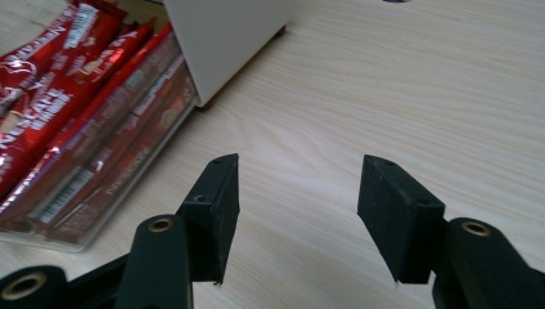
Q: What is the depth separation between the spot at (207, 252) and the spot at (172, 35), the farther of the two?
A: 9.9cm
Q: How big is the depth gap between the spot at (260, 22) and the spot at (388, 290)?
A: 8.7cm
Q: Tell me the distance from the viewpoint to the spot at (121, 153).
A: 17.4cm
Q: How far off is the spot at (31, 86) from whoever took this picture?
A: 17.5cm
Q: Tell me if the spot at (395, 240) is beyond 3.2cm from the camera. (yes/no)
A: Yes
Q: Next, the distance between the spot at (207, 252) and the spot at (172, 35).
A: 14.8cm
